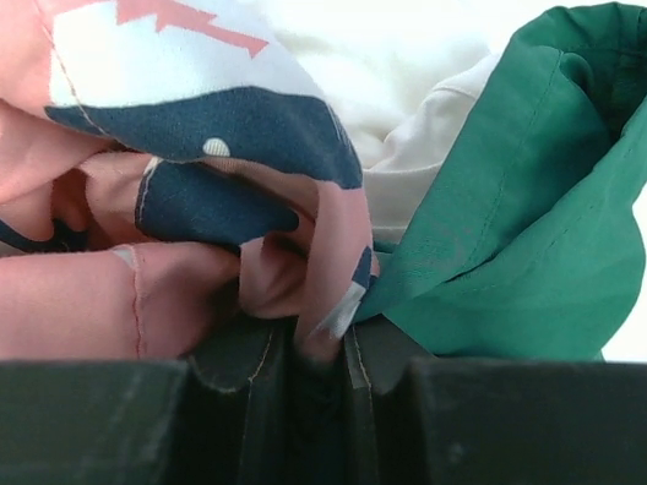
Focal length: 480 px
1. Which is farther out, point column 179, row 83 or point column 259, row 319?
Point column 259, row 319.
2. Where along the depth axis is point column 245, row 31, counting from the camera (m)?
0.077 m.
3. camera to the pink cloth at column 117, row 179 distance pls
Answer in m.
0.088 m.
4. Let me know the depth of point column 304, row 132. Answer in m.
0.078 m.
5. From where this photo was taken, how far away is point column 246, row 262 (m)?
0.090 m.
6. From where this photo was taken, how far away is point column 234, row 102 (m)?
0.073 m.
